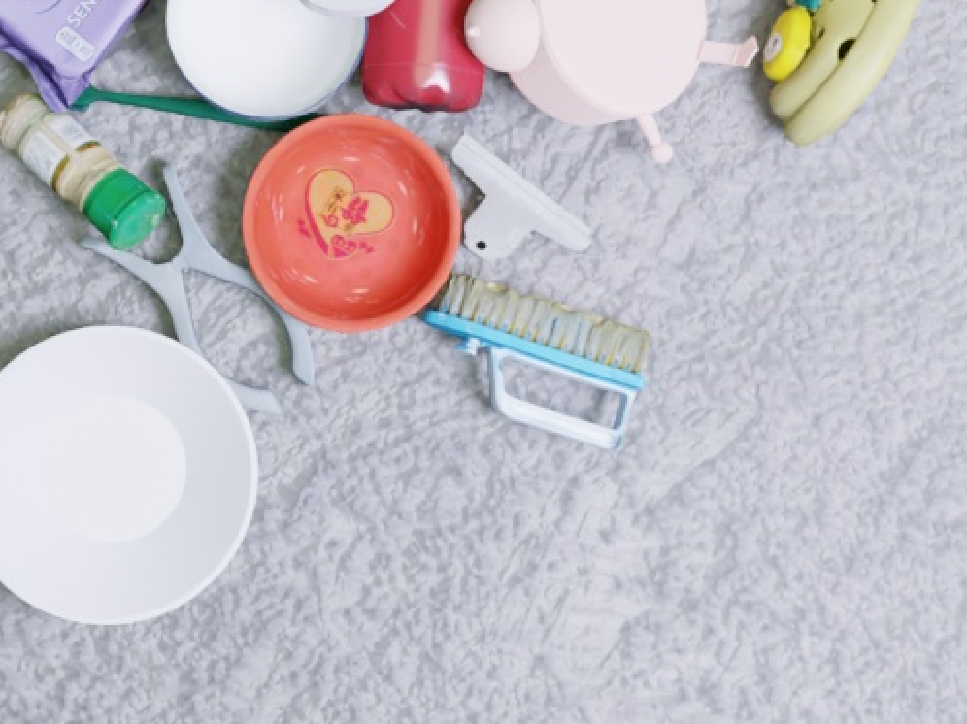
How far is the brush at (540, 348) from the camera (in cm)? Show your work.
Edges: (422, 315), (643, 385)
True size across the line of sight ≈ 14.0 cm
Size in pixels = √((643 - 422)² + (385 - 315)²) = 232 px
Focal length ≈ 1780 px
Depth = focal length × true size / size in pixels = 1780 × 14.0 / 232 = 107.4 cm
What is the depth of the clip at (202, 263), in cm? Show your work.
Edges: (95, 236), (263, 411)
True size across the line of sight ≈ 14.6 cm
Size in pixels = √((263 - 95)² + (411 - 236)²) = 243 px
Depth = focal length × true size / size in pixels = 1780 × 14.6 / 243 = 106.9 cm
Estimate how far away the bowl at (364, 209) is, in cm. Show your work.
Edges: (240, 223), (461, 223)
True size across the line of sight ≈ 13.3 cm
Size in pixels = 461 - 240 = 221 px
Depth = focal length × true size / size in pixels = 1780 × 13.3 / 221 = 107.1 cm
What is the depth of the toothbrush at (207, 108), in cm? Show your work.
Edges: (78, 96), (304, 122)
True size across the line of sight ≈ 13.9 cm
Size in pixels = √((304 - 78)² + (122 - 96)²) = 227 px
Depth = focal length × true size / size in pixels = 1780 × 13.9 / 227 = 109.0 cm
